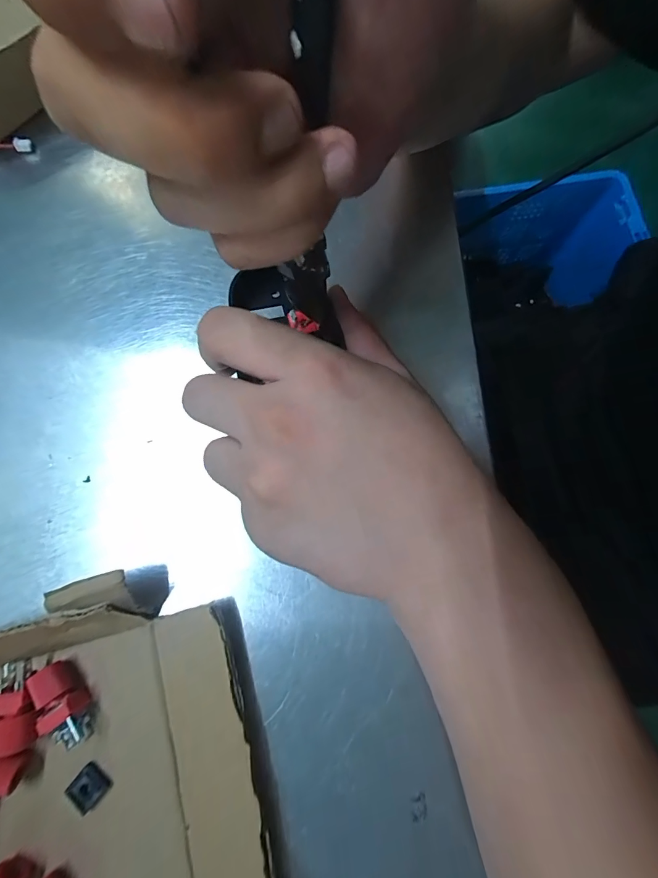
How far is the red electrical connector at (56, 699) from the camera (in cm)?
16.6
